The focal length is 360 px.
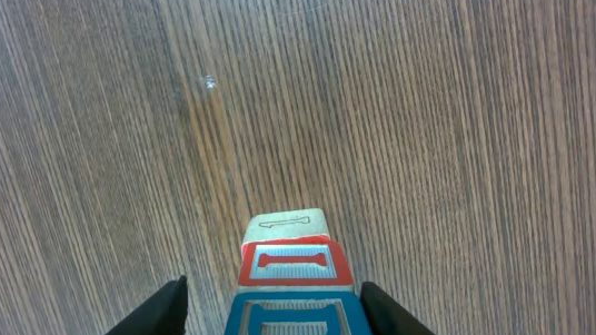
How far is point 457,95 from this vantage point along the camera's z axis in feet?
0.461

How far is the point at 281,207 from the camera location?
14.7 cm

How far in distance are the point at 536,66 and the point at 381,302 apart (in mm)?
113

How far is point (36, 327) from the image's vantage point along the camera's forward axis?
0.507ft

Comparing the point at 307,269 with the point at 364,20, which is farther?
the point at 364,20

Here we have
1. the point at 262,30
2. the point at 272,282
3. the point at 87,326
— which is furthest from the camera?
the point at 87,326

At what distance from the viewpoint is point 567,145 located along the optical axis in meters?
0.145

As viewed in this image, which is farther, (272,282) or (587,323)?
(587,323)

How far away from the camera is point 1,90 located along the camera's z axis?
0.135 meters

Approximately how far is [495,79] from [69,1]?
163mm

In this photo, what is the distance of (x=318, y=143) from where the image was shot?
0.467 feet

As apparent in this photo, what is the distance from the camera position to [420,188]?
147mm

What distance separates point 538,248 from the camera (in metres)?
0.153

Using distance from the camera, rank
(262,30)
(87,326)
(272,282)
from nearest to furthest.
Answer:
(272,282) < (262,30) < (87,326)

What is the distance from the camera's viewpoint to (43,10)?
13.0 cm

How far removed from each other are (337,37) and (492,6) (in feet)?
0.186

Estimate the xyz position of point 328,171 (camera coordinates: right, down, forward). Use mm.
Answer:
(12, 2, 145)

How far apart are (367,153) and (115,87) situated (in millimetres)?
102

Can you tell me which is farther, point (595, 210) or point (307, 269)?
point (595, 210)

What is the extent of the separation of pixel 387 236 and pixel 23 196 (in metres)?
0.153

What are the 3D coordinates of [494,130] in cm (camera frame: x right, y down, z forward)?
(7.5, -1.4, 14.3)

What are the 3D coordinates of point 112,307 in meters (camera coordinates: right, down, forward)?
(-0.082, 0.062, 0.153)

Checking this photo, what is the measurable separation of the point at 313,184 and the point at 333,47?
2.08 inches
